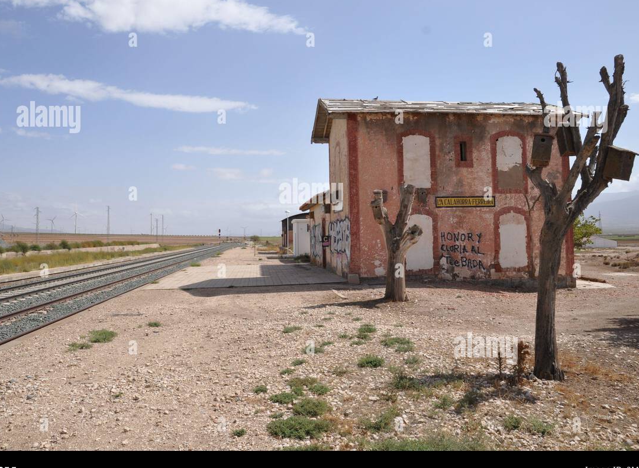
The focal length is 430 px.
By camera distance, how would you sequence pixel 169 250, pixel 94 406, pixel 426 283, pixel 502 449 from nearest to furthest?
pixel 502 449
pixel 94 406
pixel 426 283
pixel 169 250

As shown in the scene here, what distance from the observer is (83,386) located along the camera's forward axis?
6315 millimetres

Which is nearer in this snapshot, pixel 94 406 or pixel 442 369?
pixel 94 406

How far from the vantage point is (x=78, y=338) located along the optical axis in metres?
9.41

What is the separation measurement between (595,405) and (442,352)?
2.63m

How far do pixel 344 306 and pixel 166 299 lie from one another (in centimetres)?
657

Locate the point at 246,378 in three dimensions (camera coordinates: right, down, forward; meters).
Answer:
(-1.12, 2.21, 6.62)

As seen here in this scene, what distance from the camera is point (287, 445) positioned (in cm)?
449

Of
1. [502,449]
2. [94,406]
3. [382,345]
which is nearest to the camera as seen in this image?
[502,449]

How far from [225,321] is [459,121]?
13229mm

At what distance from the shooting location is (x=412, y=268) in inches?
699

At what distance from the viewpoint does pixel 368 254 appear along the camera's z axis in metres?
17.5

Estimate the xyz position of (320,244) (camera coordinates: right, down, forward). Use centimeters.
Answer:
(9, 59, 2569)

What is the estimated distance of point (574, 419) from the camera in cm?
496

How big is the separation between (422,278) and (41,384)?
14.0 metres

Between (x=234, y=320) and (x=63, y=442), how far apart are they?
21.3 feet

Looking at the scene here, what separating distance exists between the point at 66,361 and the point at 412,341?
21.0 feet

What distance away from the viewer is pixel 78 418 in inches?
204

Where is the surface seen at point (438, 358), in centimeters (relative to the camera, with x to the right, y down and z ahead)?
(200, 210, 734)

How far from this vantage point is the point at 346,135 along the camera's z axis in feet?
58.5

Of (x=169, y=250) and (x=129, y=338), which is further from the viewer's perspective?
(x=169, y=250)

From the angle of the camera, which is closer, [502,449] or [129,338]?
[502,449]

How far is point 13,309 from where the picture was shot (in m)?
13.3
